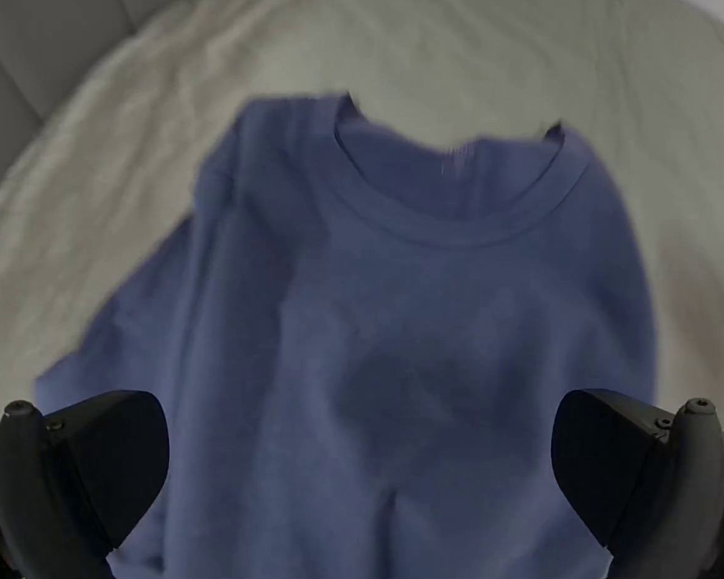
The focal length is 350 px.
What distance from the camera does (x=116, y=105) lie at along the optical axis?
0.245 metres

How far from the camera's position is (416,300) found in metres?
0.161

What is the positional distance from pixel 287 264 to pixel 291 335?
35mm

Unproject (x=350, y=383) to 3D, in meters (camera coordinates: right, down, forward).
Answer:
(-0.005, 0.041, 0.149)

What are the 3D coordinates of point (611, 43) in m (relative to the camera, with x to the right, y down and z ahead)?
(0.291, -0.263, 0.264)

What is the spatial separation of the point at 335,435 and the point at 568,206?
0.176 m

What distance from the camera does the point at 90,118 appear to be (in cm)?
24.2

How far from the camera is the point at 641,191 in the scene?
7.93 inches

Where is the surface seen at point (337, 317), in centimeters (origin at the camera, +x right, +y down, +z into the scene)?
(-1.1, 1.3, 15.9)

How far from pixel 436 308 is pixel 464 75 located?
20.4 cm

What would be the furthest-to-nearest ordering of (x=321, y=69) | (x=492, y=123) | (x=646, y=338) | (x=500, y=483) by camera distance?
1. (x=321, y=69)
2. (x=492, y=123)
3. (x=646, y=338)
4. (x=500, y=483)

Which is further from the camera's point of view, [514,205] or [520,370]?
[514,205]

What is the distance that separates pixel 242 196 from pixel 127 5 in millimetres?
384

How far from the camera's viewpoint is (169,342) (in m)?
0.174

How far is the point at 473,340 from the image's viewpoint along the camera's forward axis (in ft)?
0.502

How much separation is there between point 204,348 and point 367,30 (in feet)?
0.989

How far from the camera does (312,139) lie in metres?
0.201

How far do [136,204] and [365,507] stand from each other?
0.752 ft

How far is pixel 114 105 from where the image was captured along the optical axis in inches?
9.66

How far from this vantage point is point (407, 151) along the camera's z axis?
19.6 cm

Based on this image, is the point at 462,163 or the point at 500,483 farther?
the point at 462,163

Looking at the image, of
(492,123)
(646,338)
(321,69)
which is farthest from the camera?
(321,69)
